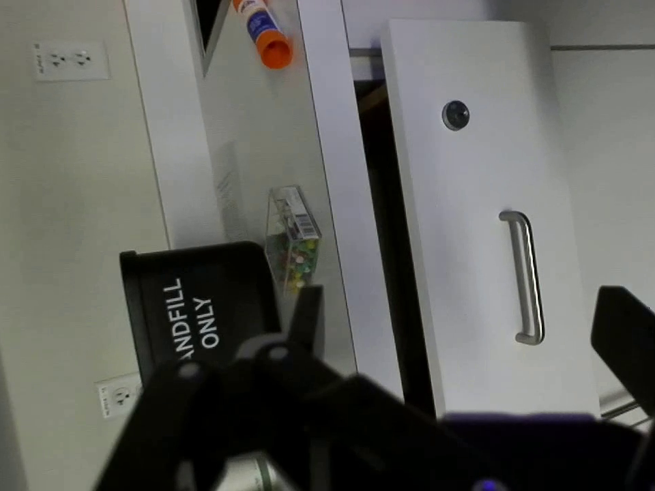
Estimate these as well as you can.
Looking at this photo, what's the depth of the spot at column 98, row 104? 91.8 cm
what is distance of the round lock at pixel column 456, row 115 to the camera 40.3 cm
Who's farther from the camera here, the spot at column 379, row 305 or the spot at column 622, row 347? the spot at column 379, row 305
